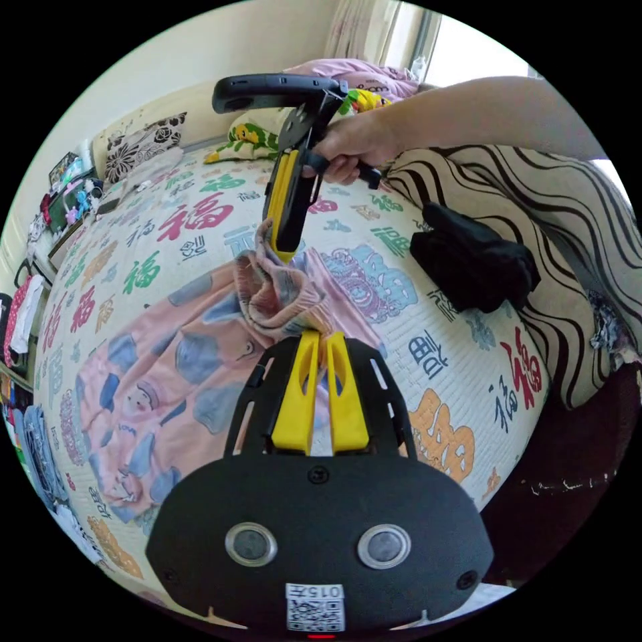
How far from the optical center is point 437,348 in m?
0.327

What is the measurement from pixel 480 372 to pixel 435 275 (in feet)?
0.815

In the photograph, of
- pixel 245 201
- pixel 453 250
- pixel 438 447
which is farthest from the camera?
pixel 245 201

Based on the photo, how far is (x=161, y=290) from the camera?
0.305 m

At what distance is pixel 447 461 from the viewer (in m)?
0.229

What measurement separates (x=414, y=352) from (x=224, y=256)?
1.420 ft

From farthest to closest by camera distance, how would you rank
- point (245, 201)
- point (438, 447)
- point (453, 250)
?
point (245, 201), point (453, 250), point (438, 447)

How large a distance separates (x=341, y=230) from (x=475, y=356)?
44.3 cm

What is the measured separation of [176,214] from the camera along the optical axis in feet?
1.420

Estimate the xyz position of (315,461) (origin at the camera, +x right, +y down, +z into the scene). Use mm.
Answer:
(-2, 42, 50)

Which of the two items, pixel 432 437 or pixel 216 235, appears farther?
pixel 216 235

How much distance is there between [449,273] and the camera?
0.364 metres

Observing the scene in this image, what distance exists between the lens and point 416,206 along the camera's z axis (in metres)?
0.612

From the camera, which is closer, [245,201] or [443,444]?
[443,444]

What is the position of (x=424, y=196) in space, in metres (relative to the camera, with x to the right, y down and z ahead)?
(0.387, -0.496, 0.546)

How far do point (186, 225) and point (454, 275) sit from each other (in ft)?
2.324

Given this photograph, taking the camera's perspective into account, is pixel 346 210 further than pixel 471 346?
Yes

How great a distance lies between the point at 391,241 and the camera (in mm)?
462

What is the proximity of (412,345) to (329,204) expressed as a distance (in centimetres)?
47.6

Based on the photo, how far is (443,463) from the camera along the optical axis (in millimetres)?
228

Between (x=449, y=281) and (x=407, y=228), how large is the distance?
0.252m

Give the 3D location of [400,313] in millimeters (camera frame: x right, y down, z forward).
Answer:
(154, -26, 351)

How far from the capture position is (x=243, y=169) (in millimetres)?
613
